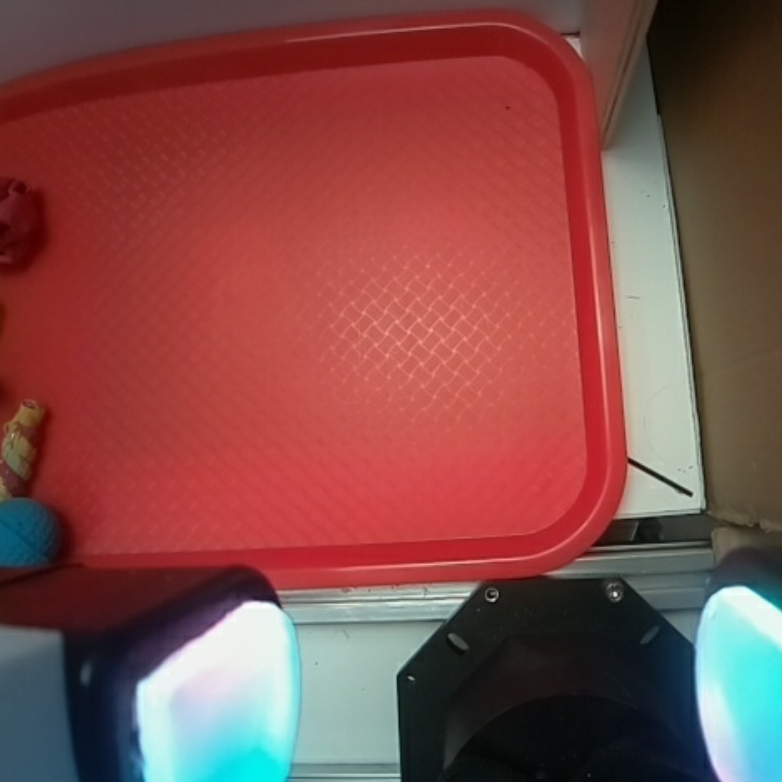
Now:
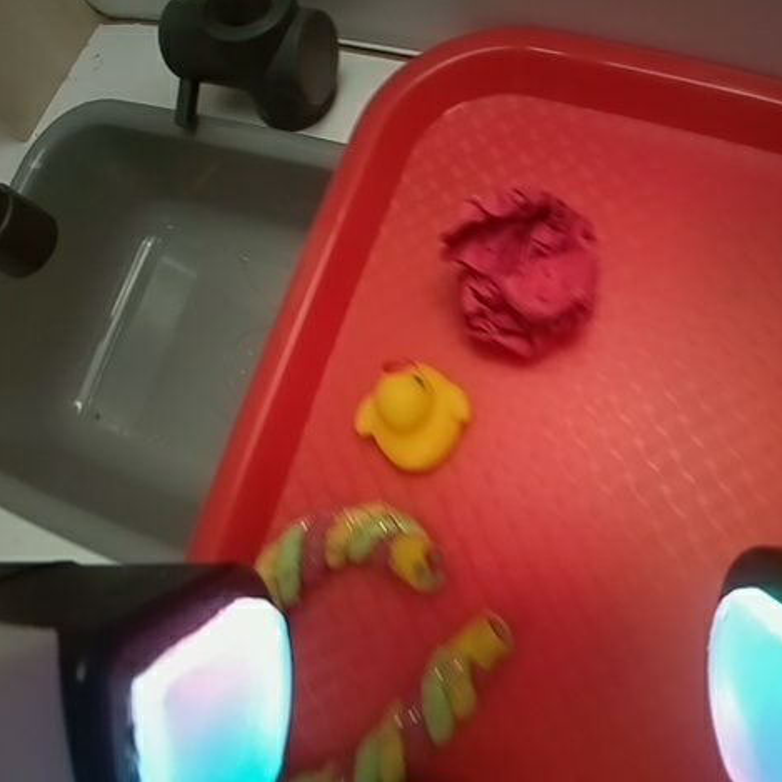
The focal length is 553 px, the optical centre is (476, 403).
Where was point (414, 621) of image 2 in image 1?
[4, 426]
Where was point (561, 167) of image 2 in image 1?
[22, 154]
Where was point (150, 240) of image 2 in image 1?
out of view
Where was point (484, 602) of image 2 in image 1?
[34, 401]
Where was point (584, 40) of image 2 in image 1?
[14, 79]
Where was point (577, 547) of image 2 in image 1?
[71, 353]
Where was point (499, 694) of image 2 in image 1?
[54, 444]
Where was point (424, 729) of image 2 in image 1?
[11, 471]
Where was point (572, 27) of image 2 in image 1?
[6, 75]
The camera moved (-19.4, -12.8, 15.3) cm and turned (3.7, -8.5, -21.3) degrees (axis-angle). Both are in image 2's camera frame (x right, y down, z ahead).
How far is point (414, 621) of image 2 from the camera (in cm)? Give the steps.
Match in image 1: (4, 426)
Lens distortion: too large to triangulate
Depth by eye ~ 17.7 cm
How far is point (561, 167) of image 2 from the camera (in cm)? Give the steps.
Match in image 1: (22, 154)
Lens distortion: too large to triangulate
Depth by eye ~ 20.5 cm
